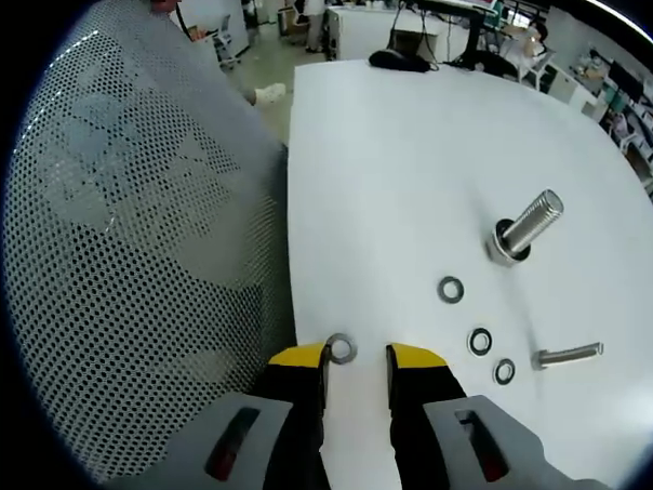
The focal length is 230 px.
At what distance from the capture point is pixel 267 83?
6.682ft

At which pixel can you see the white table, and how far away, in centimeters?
[418, 147], 19.9 centimeters

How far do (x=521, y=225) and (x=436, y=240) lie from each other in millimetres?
64

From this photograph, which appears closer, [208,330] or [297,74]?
[208,330]

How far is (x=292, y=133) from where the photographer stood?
228 mm

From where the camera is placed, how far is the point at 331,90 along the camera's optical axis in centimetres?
27.5

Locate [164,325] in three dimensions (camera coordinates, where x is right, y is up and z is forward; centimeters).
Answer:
(-8.0, -3.9, 8.7)

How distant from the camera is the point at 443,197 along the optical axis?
0.552 feet

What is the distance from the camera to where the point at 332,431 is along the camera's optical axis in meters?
0.102

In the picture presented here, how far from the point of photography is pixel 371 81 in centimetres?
28.3

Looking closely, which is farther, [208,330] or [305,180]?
[305,180]

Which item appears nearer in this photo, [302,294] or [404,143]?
[302,294]

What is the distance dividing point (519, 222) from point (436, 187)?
0.262ft

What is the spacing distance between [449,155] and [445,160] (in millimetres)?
11

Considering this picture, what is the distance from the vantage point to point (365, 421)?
103mm

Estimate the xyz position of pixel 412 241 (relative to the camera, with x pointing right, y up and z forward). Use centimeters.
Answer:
(6.0, 0.2, 15.3)

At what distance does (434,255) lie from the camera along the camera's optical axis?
0.479ft

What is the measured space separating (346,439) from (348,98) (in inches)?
13.62
